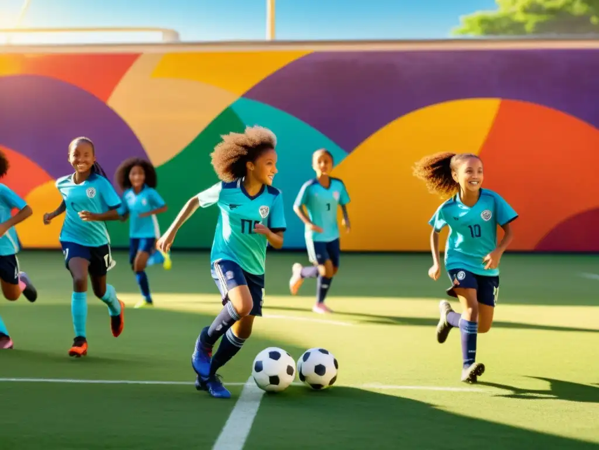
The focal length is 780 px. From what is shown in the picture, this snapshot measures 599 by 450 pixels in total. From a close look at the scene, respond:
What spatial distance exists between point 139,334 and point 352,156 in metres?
9.38

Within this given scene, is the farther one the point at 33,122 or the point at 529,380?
the point at 33,122

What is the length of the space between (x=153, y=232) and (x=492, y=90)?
8.92 meters

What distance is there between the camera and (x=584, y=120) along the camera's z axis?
16125 mm

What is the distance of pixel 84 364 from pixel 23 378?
61cm

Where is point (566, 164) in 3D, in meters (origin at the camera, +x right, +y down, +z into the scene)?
(5.54, -1.24, 16.22)

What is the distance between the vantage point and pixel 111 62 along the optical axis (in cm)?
1677

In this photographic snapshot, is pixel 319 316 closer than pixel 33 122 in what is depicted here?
Yes

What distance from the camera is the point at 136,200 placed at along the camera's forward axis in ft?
33.3

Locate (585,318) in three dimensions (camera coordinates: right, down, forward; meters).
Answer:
(3.24, 1.05, 8.84)

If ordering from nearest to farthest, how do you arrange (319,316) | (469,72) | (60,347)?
1. (60,347)
2. (319,316)
3. (469,72)

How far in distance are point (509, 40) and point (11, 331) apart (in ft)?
39.2

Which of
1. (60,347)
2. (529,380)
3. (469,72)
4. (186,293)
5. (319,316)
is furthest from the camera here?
(469,72)

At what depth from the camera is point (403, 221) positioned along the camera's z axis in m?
16.6

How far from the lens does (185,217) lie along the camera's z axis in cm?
538

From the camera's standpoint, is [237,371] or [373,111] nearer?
[237,371]

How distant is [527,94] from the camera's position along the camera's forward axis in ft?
52.8

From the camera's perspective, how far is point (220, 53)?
650 inches

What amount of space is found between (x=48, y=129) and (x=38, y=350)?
1117cm

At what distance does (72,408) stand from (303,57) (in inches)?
491

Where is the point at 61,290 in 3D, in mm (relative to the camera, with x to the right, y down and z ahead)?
(-3400, 939, 11148)

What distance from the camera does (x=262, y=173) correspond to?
533 centimetres

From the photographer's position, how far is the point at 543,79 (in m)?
16.1
